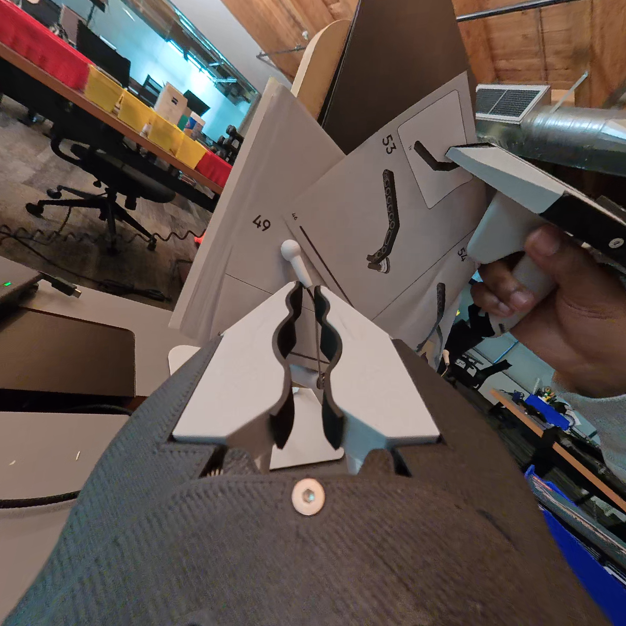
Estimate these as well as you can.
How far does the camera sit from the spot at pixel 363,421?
Close to 6.8 cm.
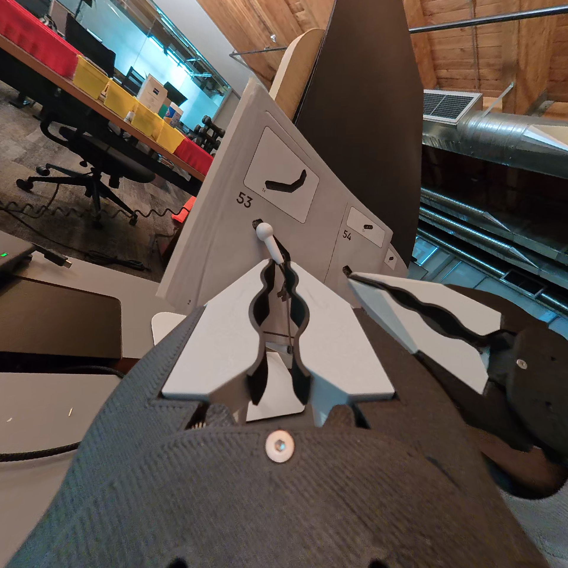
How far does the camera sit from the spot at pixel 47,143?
Close to 224.0 cm.
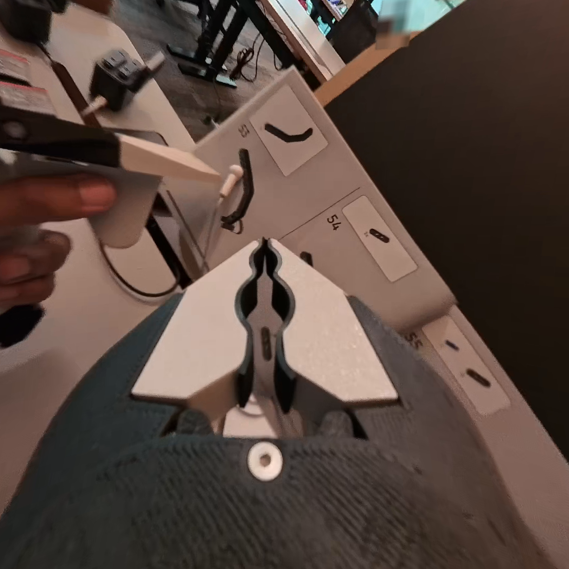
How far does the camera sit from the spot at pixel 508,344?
Close to 16.7 cm.
